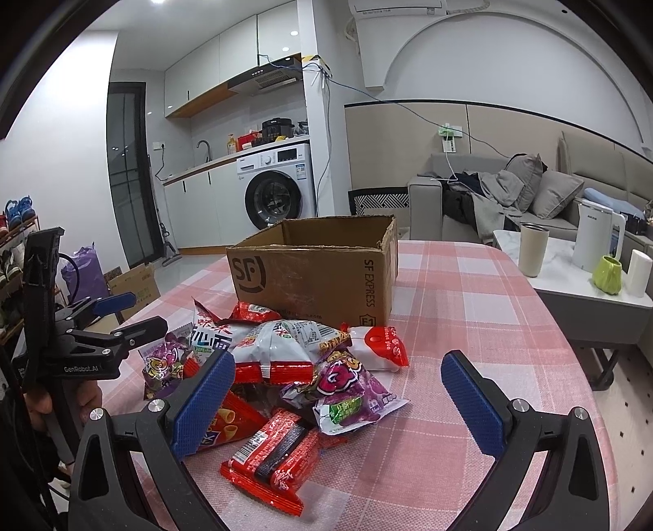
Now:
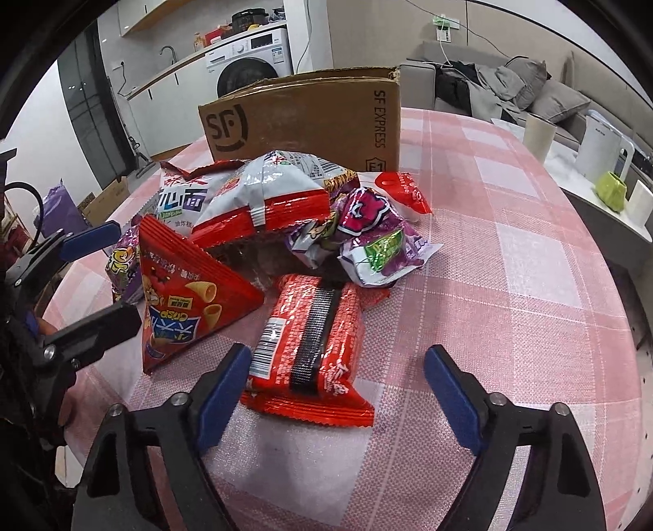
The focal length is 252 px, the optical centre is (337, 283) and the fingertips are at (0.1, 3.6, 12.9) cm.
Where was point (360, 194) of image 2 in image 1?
[337, 366]
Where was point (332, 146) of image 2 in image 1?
[332, 303]
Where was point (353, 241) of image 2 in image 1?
[324, 399]
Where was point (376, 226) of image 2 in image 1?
[345, 390]
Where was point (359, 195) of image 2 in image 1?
[336, 367]
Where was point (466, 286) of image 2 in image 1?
[429, 423]
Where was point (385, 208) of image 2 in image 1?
[354, 378]
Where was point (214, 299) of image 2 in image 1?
[232, 421]
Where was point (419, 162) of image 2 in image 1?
[410, 307]
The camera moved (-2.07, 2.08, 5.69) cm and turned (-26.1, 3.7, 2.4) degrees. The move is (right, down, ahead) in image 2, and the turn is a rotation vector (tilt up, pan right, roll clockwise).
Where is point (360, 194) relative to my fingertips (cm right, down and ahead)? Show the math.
In image 1: (337, 366)
Lens distortion: too large to triangulate
Estimated depth ≈ 12.8 cm
Right of the camera ≈ 1.2 cm
Down from the camera ≈ -4.7 cm
From the fingertips = (right, down, depth) - fingertips = (1.2, -4.7, 12.8) - (0.1, 3.6, 12.9) = (1.1, -8.3, -0.1) cm
Is that point where the fingertips would close? no
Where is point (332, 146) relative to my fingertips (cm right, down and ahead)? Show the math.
In image 1: (332, 303)
Lens distortion: too large to triangulate
Estimated depth ≈ 20.2 cm
Right of the camera ≈ -0.5 cm
Down from the camera ≈ -12.2 cm
From the fingertips = (right, down, depth) - fingertips = (-0.5, -12.2, 20.2) - (0.1, 3.6, 12.9) = (-0.6, -15.8, 7.3) cm
Is that point where the fingertips would close? no
